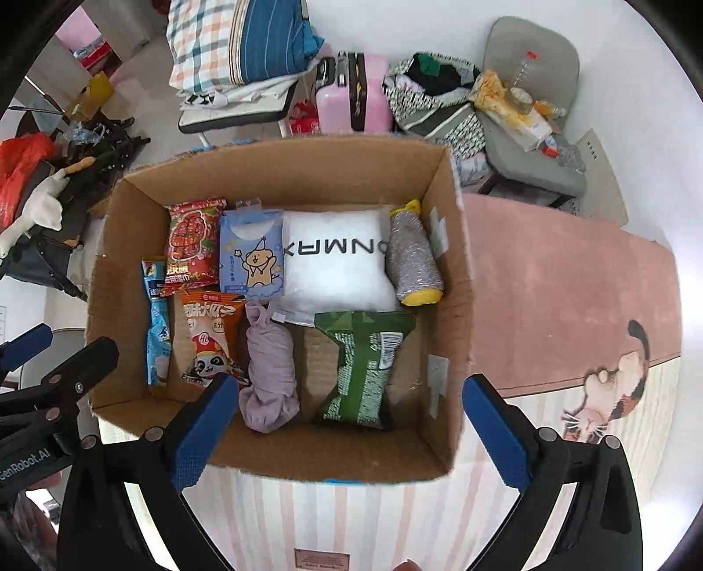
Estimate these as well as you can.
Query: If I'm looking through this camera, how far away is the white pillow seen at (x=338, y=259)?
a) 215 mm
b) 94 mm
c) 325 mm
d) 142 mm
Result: a) 215 mm
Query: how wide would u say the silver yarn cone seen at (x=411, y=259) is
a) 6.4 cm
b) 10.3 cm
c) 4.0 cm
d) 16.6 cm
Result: c) 4.0 cm
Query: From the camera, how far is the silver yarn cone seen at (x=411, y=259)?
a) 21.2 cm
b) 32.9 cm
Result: a) 21.2 cm
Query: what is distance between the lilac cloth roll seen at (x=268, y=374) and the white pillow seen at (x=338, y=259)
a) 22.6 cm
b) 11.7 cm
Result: b) 11.7 cm
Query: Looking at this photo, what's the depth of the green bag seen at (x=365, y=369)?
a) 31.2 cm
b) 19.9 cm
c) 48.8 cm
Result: b) 19.9 cm
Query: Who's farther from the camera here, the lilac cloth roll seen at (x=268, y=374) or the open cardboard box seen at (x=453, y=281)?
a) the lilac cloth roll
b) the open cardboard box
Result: a) the lilac cloth roll
